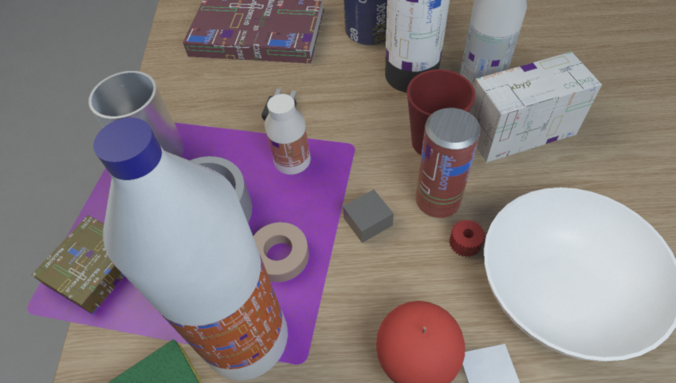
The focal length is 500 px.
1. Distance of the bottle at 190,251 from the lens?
about 0.296 meters
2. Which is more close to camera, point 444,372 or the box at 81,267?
point 444,372
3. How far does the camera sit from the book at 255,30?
about 0.753 meters
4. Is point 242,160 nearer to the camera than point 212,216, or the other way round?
point 212,216
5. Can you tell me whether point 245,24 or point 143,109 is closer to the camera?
point 143,109
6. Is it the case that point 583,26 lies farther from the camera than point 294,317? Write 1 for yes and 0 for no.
1
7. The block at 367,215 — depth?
about 0.559 meters
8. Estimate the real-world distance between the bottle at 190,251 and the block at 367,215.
about 0.290 meters
